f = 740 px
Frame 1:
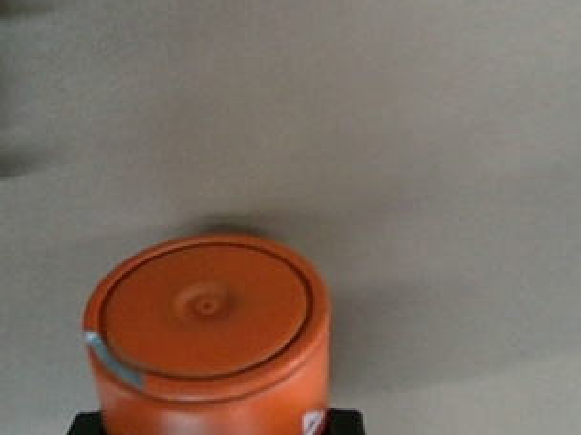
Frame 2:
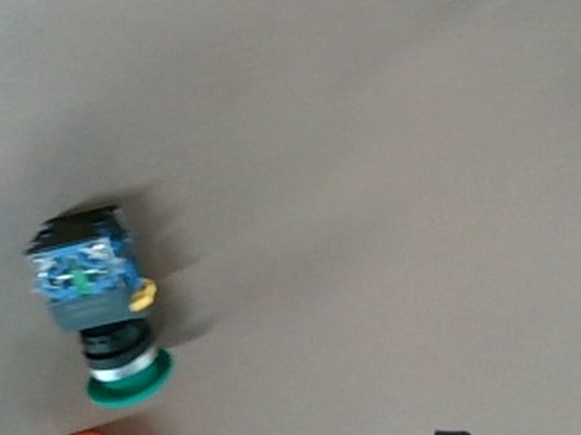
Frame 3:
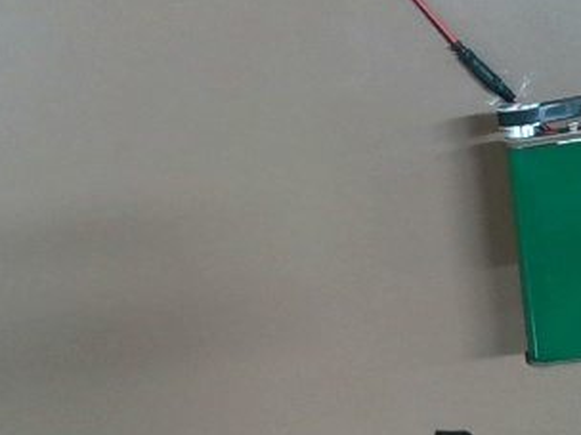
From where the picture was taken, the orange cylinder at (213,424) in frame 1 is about 123 millimeters away.
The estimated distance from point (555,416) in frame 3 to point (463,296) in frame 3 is 123 millimeters.
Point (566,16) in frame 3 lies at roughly 531 millimeters from the camera.
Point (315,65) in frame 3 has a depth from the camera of 542 millimeters.
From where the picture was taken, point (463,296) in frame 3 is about 577 millimeters away.
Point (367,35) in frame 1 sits 137 millimeters from the camera.
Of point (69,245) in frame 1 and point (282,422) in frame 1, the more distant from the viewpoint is point (69,245) in frame 1.
